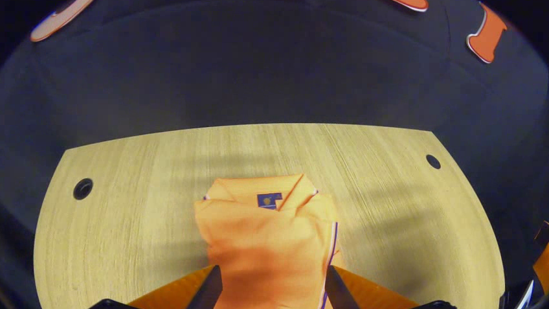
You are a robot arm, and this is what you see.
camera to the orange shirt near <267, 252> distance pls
10.1 inches
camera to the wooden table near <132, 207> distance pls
11.5 inches
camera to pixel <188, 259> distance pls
9.6 inches
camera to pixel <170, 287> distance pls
3.5 inches
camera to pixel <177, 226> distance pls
11.1 inches
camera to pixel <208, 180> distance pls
13.9 inches
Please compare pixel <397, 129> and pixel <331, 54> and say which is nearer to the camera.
pixel <331, 54>
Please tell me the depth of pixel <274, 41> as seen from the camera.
11.4 inches
